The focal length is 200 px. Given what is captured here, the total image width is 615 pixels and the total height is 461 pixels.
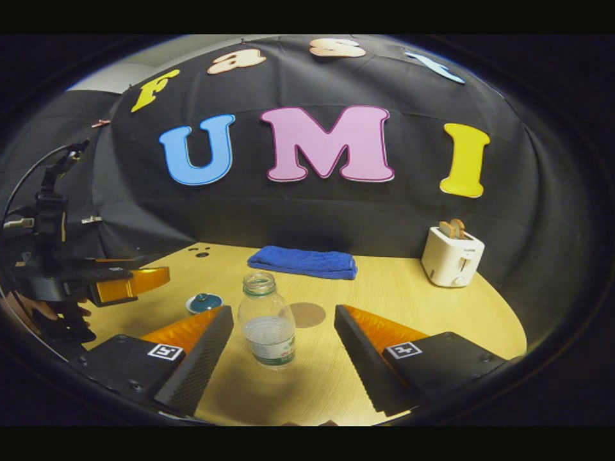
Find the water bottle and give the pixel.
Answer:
(266,328)

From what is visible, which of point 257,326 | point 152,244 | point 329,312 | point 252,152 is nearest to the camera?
point 257,326

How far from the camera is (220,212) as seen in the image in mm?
621

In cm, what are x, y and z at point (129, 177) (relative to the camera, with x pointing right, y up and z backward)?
(-71.2, 28.4, -49.2)

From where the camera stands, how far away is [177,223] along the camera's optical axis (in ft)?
2.10

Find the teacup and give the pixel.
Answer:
(204, 302)

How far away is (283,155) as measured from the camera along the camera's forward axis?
491mm

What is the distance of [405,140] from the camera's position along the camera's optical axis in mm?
420

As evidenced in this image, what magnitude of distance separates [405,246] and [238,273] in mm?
564

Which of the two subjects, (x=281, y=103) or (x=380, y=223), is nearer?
(x=281, y=103)

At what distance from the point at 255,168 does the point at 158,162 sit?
379 mm

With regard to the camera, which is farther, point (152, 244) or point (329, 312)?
point (152, 244)

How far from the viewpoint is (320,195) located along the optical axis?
551mm

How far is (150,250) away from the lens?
2.063ft

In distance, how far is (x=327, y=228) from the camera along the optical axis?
612 mm

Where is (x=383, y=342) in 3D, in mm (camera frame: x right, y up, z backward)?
(46, -69, -85)

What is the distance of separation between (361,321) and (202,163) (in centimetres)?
62.4

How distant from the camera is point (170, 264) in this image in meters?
0.59

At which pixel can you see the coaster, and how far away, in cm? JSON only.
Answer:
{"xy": [307, 315], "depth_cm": 37.7}

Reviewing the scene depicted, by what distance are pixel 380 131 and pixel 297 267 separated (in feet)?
1.69
